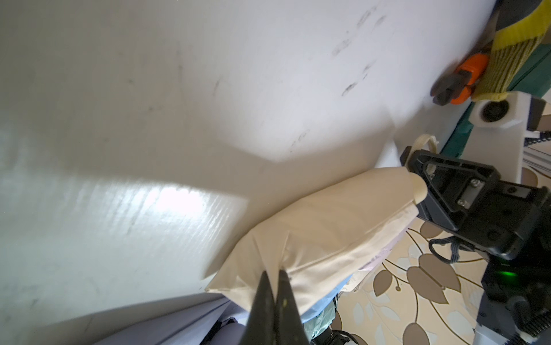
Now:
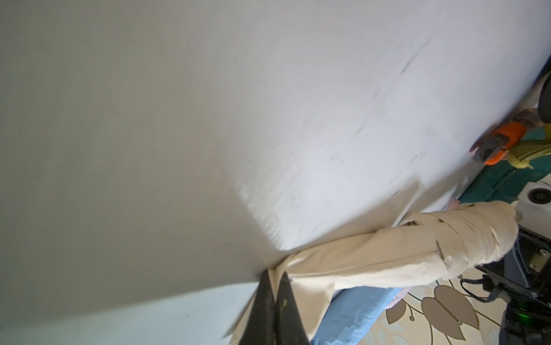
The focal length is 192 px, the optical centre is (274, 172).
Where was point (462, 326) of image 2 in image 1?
[445, 291]
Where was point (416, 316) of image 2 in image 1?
[402, 286]
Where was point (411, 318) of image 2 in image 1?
[398, 288]
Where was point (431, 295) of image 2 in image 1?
[416, 264]
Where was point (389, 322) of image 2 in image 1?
[376, 294]
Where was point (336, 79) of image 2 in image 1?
out of view
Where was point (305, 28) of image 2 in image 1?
out of view
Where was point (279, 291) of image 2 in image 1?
on the gripper
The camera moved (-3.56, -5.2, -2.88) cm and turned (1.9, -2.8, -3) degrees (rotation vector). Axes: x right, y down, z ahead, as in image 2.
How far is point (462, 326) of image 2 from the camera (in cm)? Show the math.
Same point in image 1: (445, 291)
Lens distortion: small, but non-square pixels can throw off triangulation
Depth ≈ 65.8 cm
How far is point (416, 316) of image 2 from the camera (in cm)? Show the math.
Same point in image 1: (402, 286)
Lens distortion: small, but non-square pixels can throw off triangulation
Depth ≈ 73.7 cm
